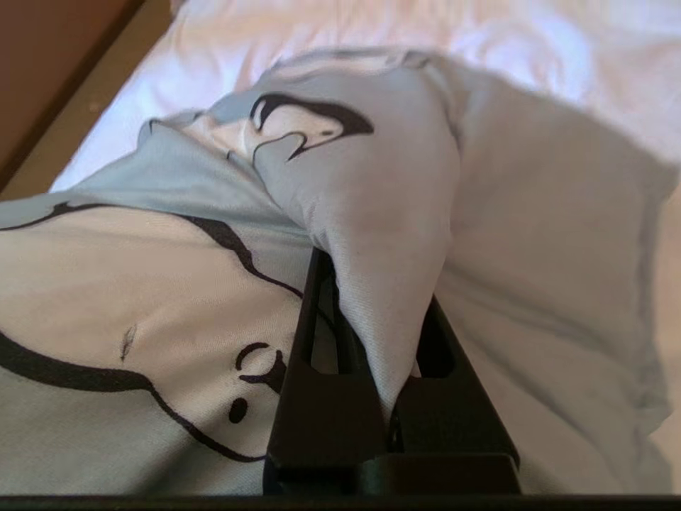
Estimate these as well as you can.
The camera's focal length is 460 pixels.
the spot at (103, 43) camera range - 149.1 cm
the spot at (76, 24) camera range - 136.8 cm
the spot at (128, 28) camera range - 159.3 cm
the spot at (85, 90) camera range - 144.3 cm
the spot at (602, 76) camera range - 51.4 cm
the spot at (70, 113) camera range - 139.1 cm
